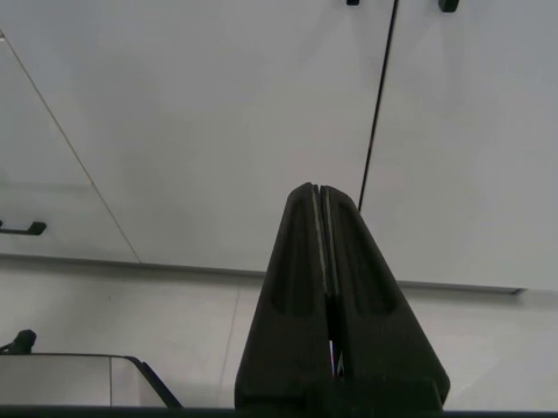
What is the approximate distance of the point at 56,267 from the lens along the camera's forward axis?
825 mm

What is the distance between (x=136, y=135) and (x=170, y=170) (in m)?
0.065

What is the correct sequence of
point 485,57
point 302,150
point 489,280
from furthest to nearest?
point 489,280 → point 302,150 → point 485,57

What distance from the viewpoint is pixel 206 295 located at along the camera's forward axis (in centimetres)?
77.9

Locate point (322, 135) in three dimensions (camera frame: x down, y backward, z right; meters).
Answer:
(-0.087, -0.451, 0.052)

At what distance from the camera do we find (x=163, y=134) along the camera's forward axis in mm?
471

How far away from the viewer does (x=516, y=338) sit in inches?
28.26

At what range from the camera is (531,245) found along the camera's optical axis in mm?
575

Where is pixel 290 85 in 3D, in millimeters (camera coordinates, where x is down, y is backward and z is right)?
(-131, -403, 12)

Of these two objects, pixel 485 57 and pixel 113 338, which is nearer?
pixel 485 57

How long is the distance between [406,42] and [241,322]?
57.5cm

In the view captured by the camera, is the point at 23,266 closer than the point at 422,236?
No

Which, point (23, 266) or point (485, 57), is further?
point (23, 266)

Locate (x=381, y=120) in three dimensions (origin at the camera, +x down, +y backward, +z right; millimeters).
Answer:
(-100, -425, 116)

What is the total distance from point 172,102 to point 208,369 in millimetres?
484

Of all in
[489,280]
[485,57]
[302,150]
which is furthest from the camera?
[489,280]

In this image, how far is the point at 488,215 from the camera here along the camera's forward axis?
53.1 cm

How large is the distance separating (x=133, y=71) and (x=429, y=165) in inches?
14.21

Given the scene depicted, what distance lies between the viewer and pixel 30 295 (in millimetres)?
787

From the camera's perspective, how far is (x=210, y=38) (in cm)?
37.2

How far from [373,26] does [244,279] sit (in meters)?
0.574

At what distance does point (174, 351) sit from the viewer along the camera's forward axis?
711mm

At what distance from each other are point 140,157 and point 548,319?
81.2cm
